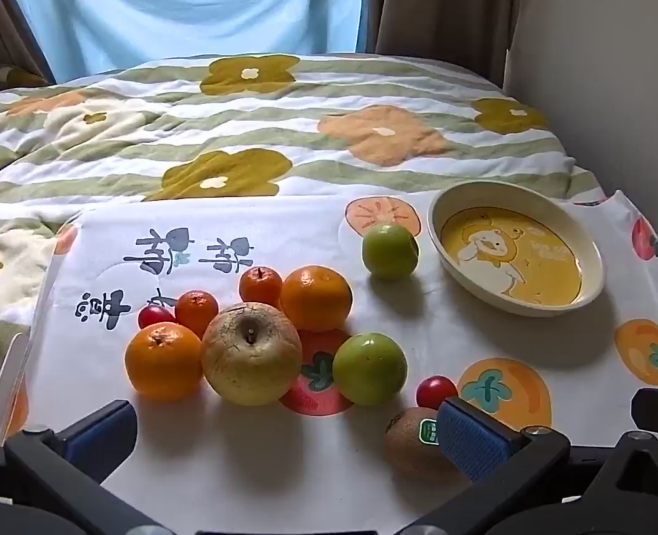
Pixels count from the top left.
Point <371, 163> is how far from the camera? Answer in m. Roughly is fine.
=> roughly 0.93 meters
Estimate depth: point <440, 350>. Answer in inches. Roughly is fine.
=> roughly 15 inches
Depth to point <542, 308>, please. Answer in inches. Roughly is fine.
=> roughly 15 inches
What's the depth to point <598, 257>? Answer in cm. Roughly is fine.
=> roughly 44 centimeters
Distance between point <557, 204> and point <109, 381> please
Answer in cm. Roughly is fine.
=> roughly 50 centimeters
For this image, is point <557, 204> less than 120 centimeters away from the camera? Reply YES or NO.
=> YES
